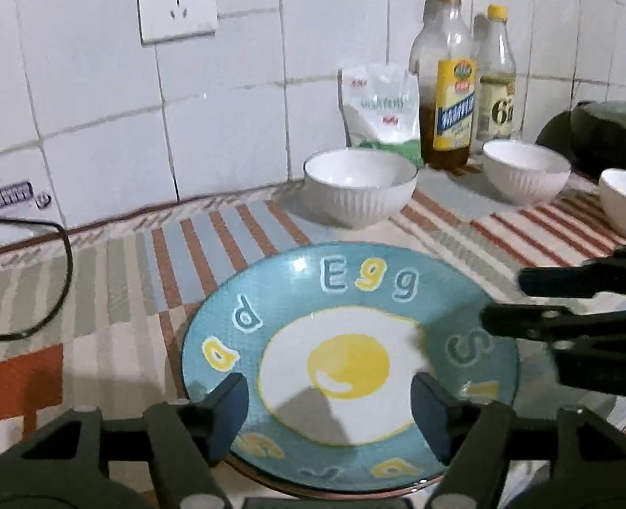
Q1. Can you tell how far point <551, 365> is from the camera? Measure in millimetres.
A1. 269 millimetres

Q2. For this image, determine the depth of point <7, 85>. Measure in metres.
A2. 0.36 metres

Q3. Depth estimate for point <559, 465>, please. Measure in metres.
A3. 0.06 metres

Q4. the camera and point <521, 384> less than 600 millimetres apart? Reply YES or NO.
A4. YES

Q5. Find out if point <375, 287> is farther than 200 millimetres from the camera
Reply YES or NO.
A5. YES

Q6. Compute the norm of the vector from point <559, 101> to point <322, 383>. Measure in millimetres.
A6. 764 millimetres

